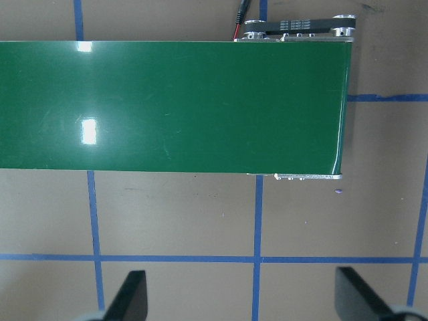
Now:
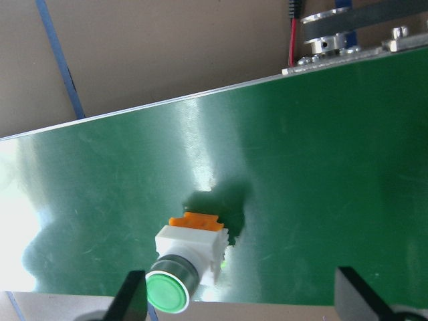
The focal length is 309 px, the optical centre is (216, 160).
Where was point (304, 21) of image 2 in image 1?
[245, 23]
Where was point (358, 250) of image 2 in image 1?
[254, 141]
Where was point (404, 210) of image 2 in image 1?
[277, 120]
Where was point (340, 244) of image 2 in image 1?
[246, 137]
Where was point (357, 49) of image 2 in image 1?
[268, 38]
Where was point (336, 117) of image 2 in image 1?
[255, 67]
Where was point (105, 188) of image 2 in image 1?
[107, 89]
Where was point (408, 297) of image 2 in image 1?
[274, 168]
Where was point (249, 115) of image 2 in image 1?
[213, 58]
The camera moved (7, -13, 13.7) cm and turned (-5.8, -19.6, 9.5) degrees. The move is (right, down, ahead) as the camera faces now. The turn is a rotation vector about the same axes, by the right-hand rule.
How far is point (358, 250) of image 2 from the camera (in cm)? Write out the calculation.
Same point in image 1: (254, 141)
Lens distortion: small
Corrected for the turn = (254, 141) rotated by (5.8, 19.6, -9.5) degrees = (365, 89)
Shift in y = 89 - 250 = -161 px
Pixels from centre = 89 - 160 = -71 px
Depth = (focal length * move down - pixels from centre * move ahead) / shift = (309 * (-13) - (-71) * 13.7) / (-161) = (-4017 - (-972.7)) / (-161) = -3044.3 / (-161) = 18.9 cm
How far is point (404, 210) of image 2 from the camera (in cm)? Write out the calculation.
Same point in image 1: (277, 120)
Lens distortion: small
Corrected for the turn = (277, 120) rotated by (5.8, 19.6, -9.5) degrees = (390, 59)
Shift in y = 59 - 210 = -151 px
Pixels from centre = 59 - 160 = -101 px
Depth = (focal length * move down - pixels from centre * move ahead) / shift = (309 * (-13) - (-101) * 13.7) / (-151) = (-4017 - (-1383.7)) / (-151) = -2633.3 / (-151) = 17.4 cm
